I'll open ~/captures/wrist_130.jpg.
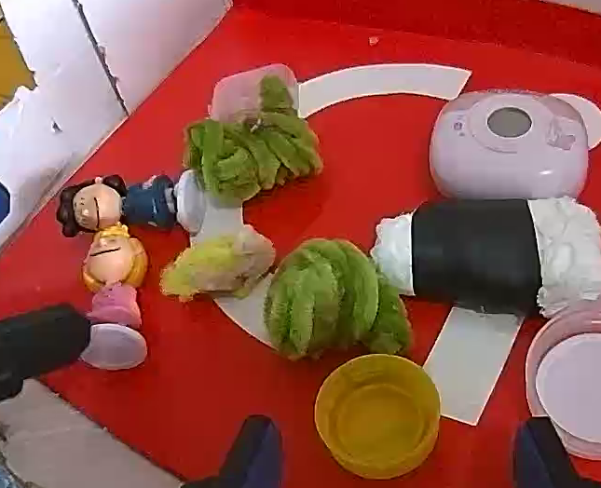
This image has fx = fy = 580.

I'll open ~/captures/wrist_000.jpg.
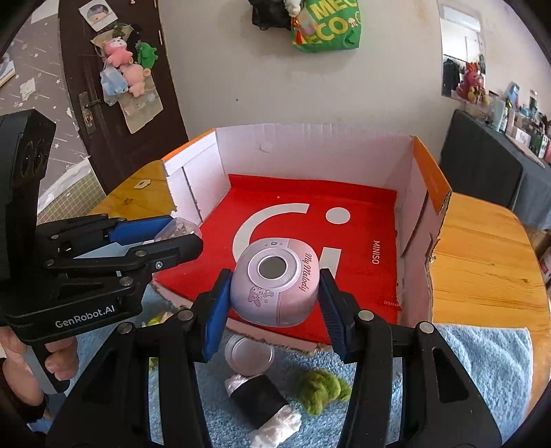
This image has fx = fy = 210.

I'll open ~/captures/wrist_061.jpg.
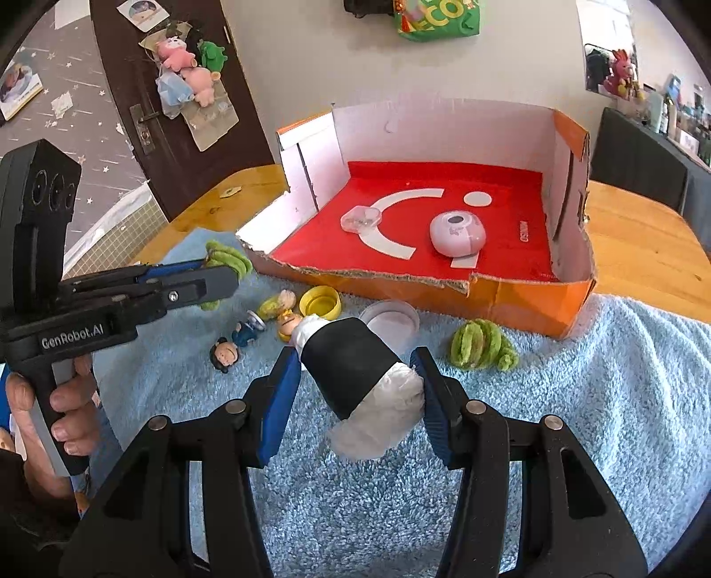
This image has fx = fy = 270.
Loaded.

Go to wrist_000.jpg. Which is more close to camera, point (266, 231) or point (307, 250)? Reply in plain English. That's point (307, 250).
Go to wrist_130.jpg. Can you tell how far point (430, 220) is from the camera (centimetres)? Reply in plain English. It's 15.7 centimetres away.
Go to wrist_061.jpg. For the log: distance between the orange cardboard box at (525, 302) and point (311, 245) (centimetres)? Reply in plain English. I'd say 20.2 centimetres.
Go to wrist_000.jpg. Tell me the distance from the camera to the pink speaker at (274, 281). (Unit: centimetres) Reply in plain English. 10.3 centimetres.
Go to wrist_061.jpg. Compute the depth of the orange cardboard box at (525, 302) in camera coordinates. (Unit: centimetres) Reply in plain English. Roughly 12.8 centimetres.
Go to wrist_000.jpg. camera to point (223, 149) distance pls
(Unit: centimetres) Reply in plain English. Its depth is about 30.5 centimetres.
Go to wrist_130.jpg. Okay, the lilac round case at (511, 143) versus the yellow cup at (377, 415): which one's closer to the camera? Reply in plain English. It looks like the yellow cup is nearer.
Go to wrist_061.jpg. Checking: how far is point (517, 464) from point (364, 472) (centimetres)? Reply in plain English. Around 8.2 centimetres.
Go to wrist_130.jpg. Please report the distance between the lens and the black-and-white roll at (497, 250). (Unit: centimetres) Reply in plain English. About 14.6 centimetres.
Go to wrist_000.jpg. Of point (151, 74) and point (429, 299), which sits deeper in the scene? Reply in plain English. Point (151, 74), I'd say.
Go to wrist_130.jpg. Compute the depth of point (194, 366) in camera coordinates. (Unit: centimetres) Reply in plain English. Approximately 16.6 centimetres.
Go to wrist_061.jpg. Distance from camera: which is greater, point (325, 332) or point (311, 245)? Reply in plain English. I'd go with point (311, 245).
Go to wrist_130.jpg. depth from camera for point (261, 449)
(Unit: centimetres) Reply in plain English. Roughly 10.2 centimetres from the viewpoint.
